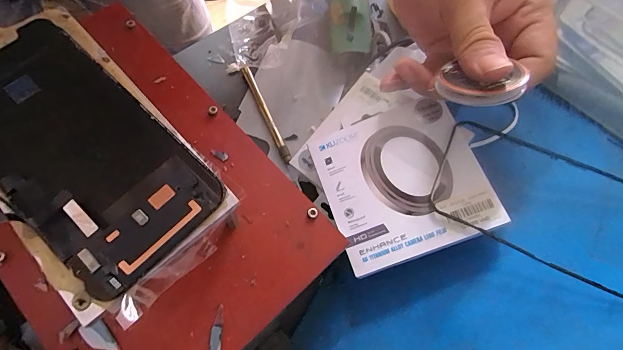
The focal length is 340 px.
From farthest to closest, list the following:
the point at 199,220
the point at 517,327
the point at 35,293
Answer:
1. the point at 517,327
2. the point at 35,293
3. the point at 199,220

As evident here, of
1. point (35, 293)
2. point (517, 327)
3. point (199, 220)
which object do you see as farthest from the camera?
point (517, 327)

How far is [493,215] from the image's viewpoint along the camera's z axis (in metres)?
0.218

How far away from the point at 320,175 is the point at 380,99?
8.6 centimetres

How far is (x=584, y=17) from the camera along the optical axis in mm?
282

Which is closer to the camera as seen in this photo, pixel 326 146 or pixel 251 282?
pixel 251 282

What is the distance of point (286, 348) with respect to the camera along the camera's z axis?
21.5 centimetres

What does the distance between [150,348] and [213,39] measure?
29.8cm

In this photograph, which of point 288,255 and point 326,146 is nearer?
point 288,255

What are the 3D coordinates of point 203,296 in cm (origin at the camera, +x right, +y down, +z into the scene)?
(-6.2, 7.0, 19.7)

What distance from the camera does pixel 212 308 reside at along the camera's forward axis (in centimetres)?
19.5

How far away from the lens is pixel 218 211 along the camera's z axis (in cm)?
16.0

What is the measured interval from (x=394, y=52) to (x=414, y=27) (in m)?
0.057

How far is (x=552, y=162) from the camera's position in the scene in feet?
0.756

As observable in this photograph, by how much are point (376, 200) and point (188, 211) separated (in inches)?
5.13

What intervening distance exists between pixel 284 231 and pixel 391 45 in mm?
210

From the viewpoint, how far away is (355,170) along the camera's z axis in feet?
0.815

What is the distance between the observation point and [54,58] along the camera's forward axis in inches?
7.08

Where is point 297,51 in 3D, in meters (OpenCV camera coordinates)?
(-0.015, -0.131, 0.363)

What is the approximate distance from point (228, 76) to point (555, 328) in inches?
13.19

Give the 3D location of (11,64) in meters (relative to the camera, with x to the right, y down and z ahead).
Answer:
(-0.152, -0.056, 0.174)

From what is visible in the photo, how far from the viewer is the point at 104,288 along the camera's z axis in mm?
141

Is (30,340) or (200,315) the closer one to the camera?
(200,315)
